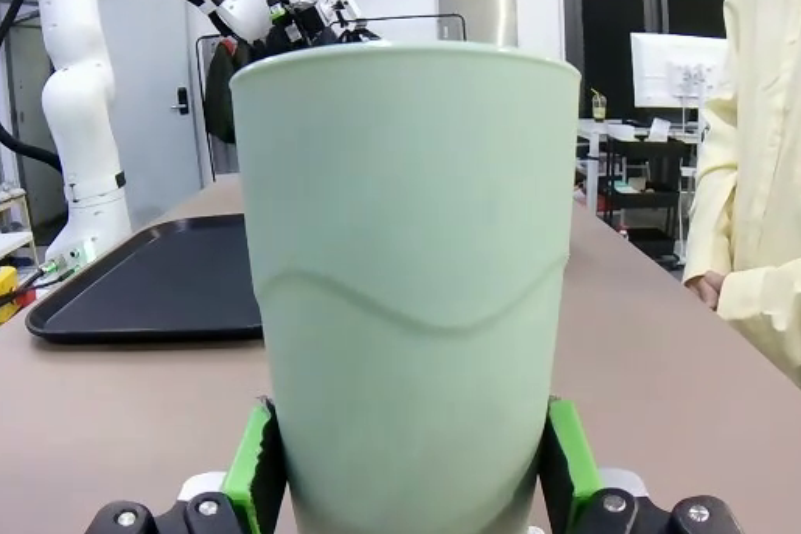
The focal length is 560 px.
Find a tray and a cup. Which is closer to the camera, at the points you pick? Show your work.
Tray: at (176, 282), depth ≈ 49.3 cm
Cup: at (408, 168), depth ≈ 8.9 cm
Compare the depths: 8.9 < 49.3
Answer: cup
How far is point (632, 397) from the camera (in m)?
0.278
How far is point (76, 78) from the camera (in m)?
0.761
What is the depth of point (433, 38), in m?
3.816
